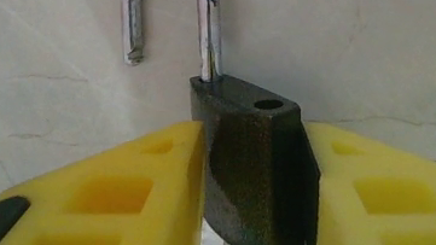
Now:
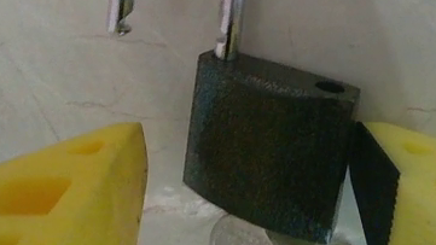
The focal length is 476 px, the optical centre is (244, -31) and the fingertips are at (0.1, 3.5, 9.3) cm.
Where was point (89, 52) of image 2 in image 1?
[25, 90]
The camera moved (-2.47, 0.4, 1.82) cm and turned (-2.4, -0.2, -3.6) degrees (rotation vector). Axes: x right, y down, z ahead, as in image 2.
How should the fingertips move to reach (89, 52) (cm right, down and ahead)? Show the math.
Same point in image 1: (25, 90)
Lens distortion: small
Without the rotation = (25, 90) rotated by (2.4, 0.2, 3.6) degrees = (23, 55)
Disparity in x = 23 − 89 = -66 px
Pixels from centre = 23 − 244 = -221 px
Depth = (focal length × move right − pixels from centre × move ahead) ÷ disparity = (476 × (-2.47) − (-221) × 1.82) ÷ (-66) = (-1175.72 − (-402.22)) ÷ (-66) = -773.5 ÷ (-66) = 11.7 cm
Right of the camera = (x − centre x) × depth ÷ focal length = (89 − 244) × 11.7 ÷ 476 = -3.8 cm
Down from the camera = (y − centre y) × depth ÷ focal length = (52 − (-31)) × 11.7 ÷ 476 = 2.0 cm
From the fingertips = (right, down, depth) − fingertips = (-3.8, 2.0, 11.7) − (0.1, 3.5, 9.3) = (-3.9, -1.5, 2.4) cm
Between the fingers? no
